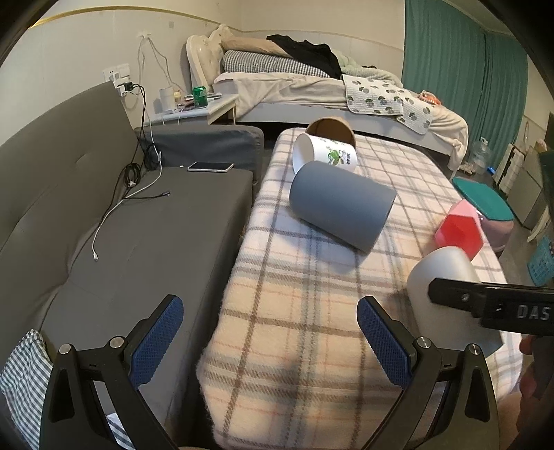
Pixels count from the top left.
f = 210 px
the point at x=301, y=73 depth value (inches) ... 44.8
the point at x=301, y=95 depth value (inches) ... 45.3
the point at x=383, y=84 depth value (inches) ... 41.7
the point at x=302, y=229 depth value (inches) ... 9.3
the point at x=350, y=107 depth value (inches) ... 44.0
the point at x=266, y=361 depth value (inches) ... 5.6
